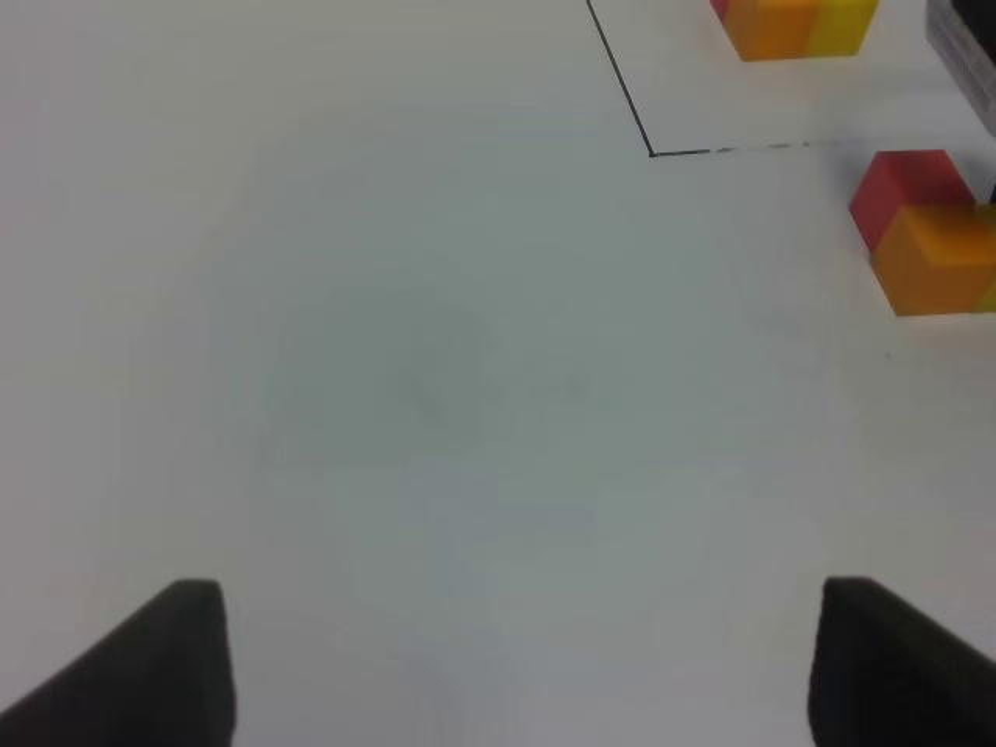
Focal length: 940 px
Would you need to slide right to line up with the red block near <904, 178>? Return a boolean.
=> True
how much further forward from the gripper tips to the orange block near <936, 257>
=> 33.7 cm.
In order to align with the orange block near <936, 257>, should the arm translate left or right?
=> Right.
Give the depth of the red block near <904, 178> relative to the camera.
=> 48.4 cm.
